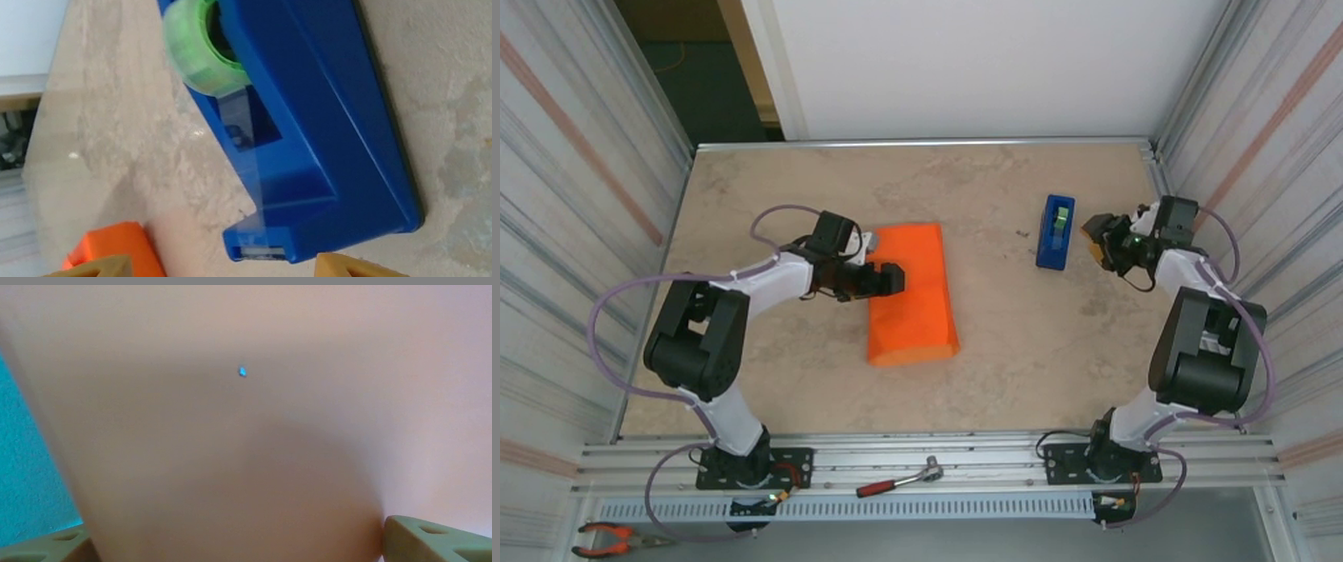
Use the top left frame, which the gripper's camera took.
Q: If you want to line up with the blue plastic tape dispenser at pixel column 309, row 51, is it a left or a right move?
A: right
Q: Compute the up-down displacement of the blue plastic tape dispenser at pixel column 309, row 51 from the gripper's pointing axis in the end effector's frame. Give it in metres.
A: 0.027 meters up
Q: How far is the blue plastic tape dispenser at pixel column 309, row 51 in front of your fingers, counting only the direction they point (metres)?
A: 0.083 meters
